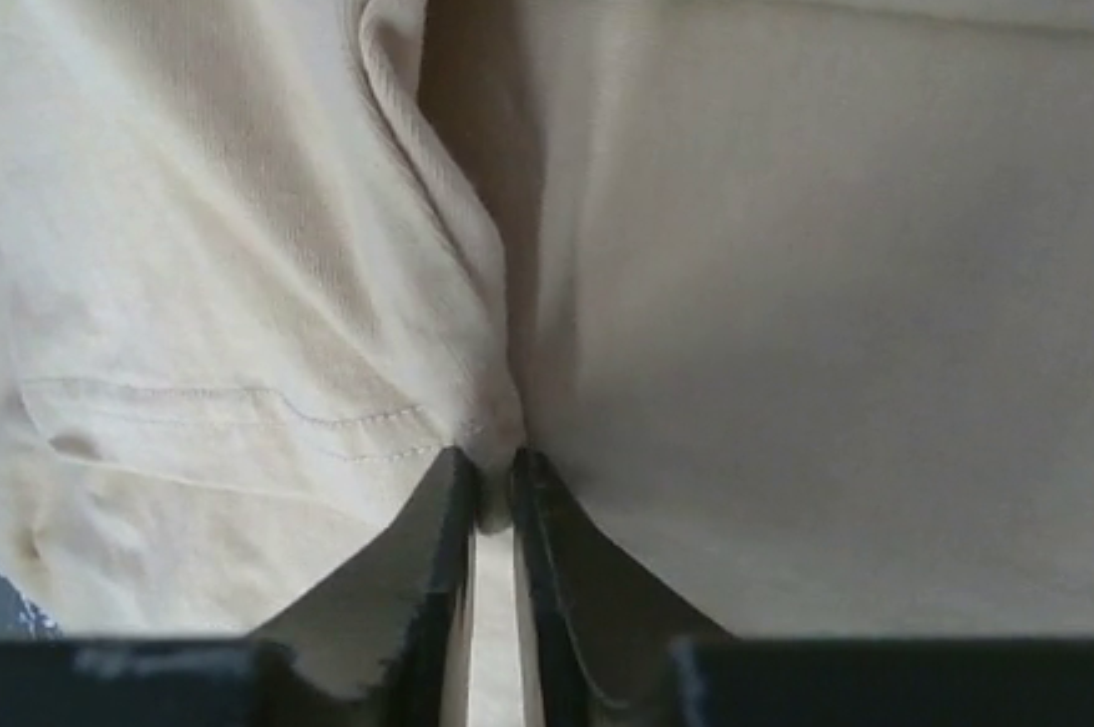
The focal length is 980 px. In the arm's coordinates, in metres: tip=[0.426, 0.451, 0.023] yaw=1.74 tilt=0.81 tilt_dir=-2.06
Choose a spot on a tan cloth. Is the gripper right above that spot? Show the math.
Tan cloth: pixel (833, 105)
Spot straight below the gripper: (502, 459)
Gap right in the picture ≈ 0.044 m
Gap up in the picture ≈ 0.058 m
Picture right, in the arm's axes = (cos(yaw), sin(yaw)) = (cos(1.74), sin(1.74)) = (-0.168, 0.986)
Picture up, in the arm's axes = (-sin(yaw), cos(yaw)) = (-0.986, -0.168)
Move = gap right · picture right + gap up · picture up = 0.044 · (-0.168, 0.986) + 0.058 · (-0.986, -0.168) = (-0.065, 0.034) m
New position = tip + move = (0.426, 0.451) + (-0.065, 0.034) = (0.361, 0.485) m
Length of the move = √((-0.065)² + 0.034²) = 0.073 m
Lined up (within 0.02 m)? 0.073 ≥ 0.02, so no
